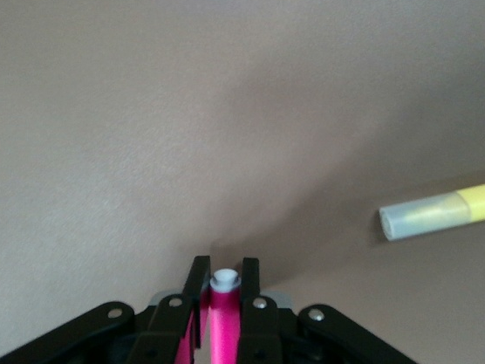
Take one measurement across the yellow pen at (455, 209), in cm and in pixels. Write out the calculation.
Real size ≈ 1.6 cm
Edges: (452, 191), (459, 225)
Size in pixels = √((459 - 452)² + (225 - 191)²) = 35 px
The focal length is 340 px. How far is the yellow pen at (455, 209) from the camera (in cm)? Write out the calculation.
Depth = focal length × real size / size in pixels = 340 × 1.6 / 35 = 15.5 cm
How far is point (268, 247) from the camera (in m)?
0.167
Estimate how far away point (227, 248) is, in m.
0.167
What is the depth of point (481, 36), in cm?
15.6
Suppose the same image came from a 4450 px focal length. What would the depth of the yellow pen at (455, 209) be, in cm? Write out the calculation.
Depth = focal length × real size / size in pixels = 4450 × 1.6 / 35 = 203.4 cm
